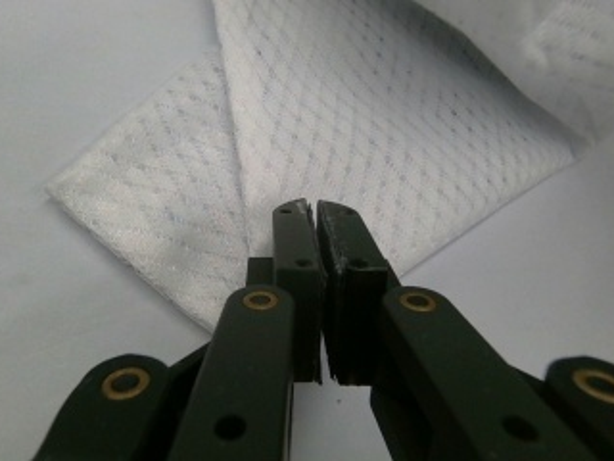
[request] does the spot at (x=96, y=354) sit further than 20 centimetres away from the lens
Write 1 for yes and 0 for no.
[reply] 0
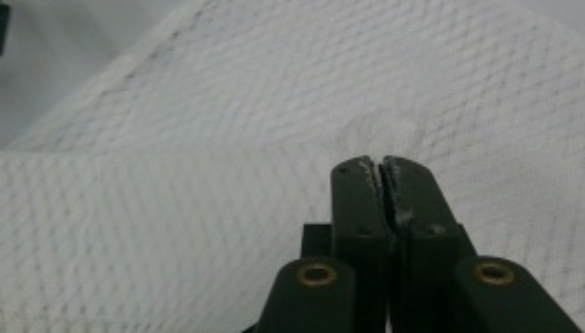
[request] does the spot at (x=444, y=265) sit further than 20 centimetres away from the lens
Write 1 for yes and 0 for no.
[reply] 0
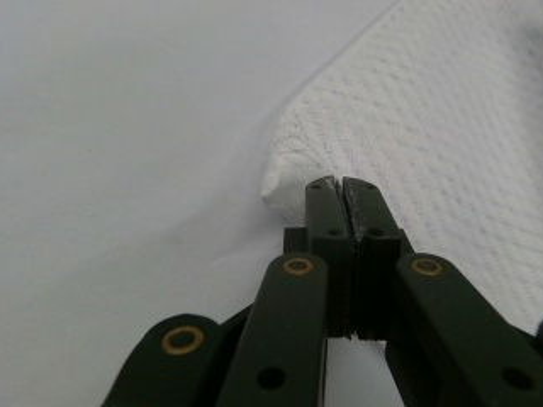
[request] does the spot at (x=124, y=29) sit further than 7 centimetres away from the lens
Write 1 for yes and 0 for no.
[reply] 1
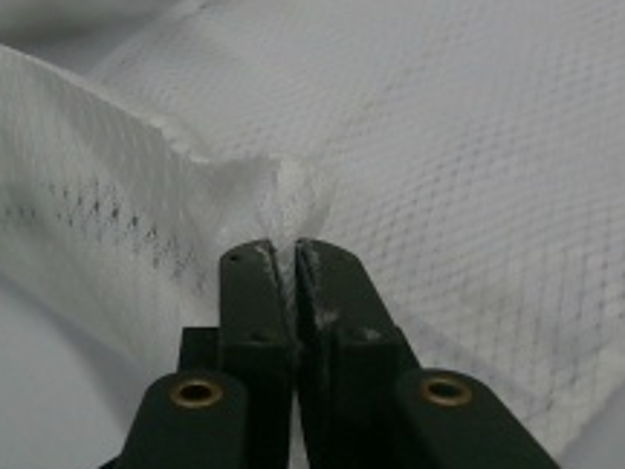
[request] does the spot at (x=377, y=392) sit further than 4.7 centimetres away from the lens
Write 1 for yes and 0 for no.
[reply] 1
